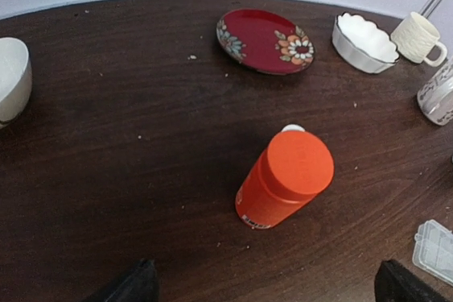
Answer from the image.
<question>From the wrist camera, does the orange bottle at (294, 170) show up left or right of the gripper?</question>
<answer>Hmm, right.</answer>
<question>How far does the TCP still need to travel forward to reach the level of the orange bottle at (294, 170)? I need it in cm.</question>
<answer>9.5cm more.</answer>
